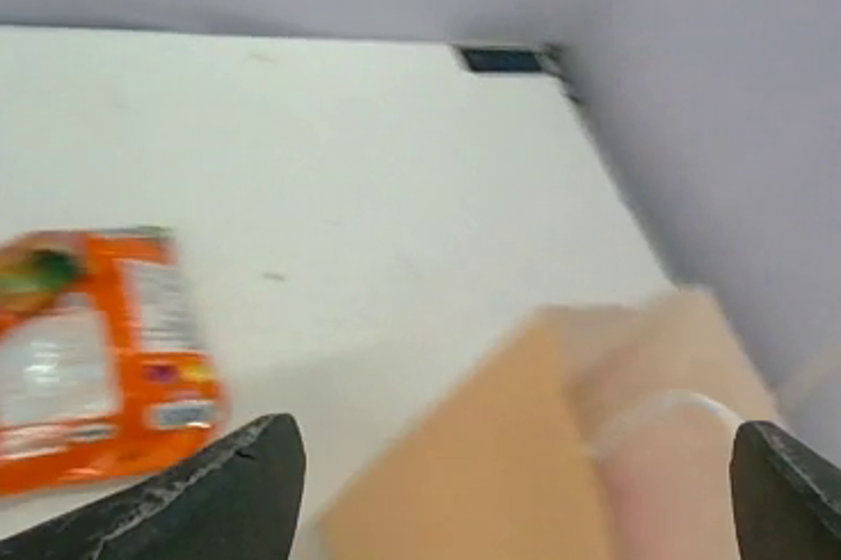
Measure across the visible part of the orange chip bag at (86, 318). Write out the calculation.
Real size ≈ 14.9 cm
Edge pixels: (72, 232), (112, 478)
Size in the image = √((112 - 72)² + (478 - 232)²) = 249 px
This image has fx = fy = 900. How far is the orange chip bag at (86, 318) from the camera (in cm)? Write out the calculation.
Distance = focal length × real size / size in the image = 900 × 14.9 / 249 = 53.9 cm
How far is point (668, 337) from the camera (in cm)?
45.4
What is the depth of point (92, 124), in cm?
60.9
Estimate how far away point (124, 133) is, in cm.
62.0
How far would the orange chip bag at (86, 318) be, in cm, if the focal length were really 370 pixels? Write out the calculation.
Distance = focal length × real size / size in the image = 370 × 14.9 / 249 = 22.1 cm
